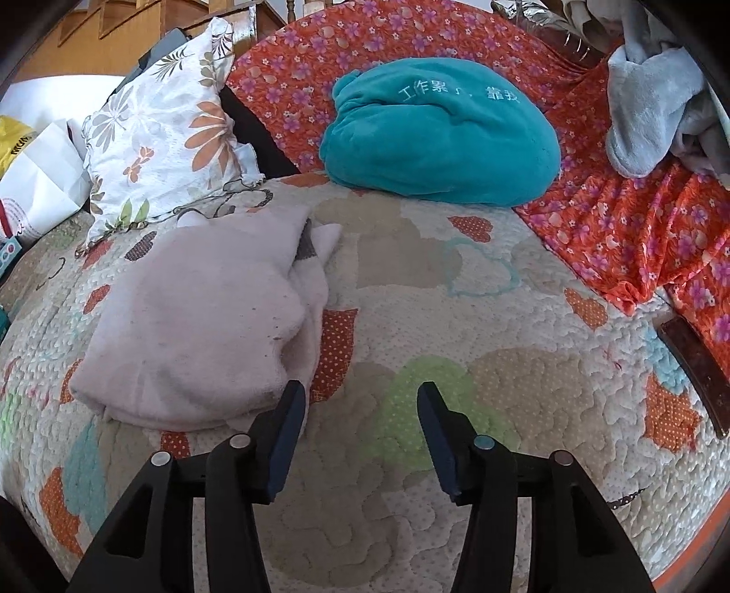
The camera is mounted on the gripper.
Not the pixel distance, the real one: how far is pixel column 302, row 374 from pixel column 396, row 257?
The actual distance between pixel column 302, row 374 and pixel column 396, row 257 is close to 16.7 cm.

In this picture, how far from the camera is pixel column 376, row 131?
From where the picture was taken, pixel column 376, row 131 is about 30.8 cm away.

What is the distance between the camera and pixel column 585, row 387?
In camera coordinates, pixel column 585, row 387 has a depth of 15.7 cm.

